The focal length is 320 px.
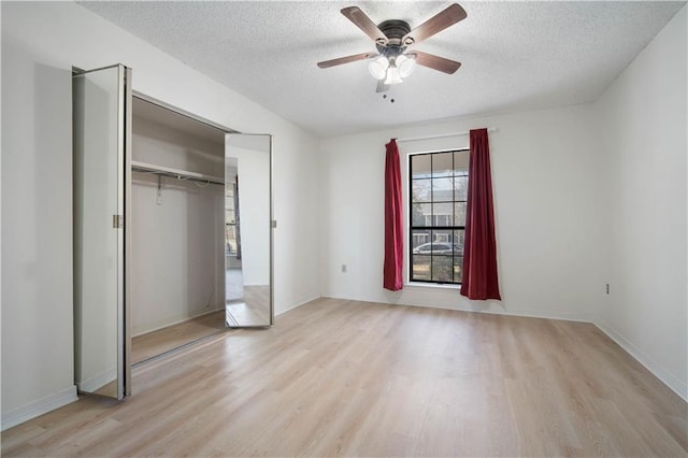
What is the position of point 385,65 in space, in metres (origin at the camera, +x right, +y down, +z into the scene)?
(0.32, -1.28, 2.47)

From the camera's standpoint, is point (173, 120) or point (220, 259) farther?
point (220, 259)

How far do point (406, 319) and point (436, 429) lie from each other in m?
2.21

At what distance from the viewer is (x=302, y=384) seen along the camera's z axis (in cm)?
234

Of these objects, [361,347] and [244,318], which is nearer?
[361,347]

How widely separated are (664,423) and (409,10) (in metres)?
3.02

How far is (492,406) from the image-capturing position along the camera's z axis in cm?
203

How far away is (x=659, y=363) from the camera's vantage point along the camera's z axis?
2434 millimetres

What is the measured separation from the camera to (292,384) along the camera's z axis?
2338 mm

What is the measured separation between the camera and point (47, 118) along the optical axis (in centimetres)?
199

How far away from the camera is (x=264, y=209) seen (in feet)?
12.3

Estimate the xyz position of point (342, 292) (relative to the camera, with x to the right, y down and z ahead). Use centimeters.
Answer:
(-3, 104, 517)

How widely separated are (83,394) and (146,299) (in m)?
1.61

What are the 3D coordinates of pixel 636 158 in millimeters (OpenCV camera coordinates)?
(2617, -629, 2830)

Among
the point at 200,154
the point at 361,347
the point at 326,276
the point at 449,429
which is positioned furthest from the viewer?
the point at 326,276

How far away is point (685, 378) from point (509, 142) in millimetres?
2985

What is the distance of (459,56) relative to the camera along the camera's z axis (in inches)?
110

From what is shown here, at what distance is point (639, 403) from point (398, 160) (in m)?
3.59

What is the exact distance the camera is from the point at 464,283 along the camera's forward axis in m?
4.26

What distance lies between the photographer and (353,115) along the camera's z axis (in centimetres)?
424

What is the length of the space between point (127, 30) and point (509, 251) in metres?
4.61

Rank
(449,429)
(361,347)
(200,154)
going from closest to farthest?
(449,429) → (361,347) → (200,154)
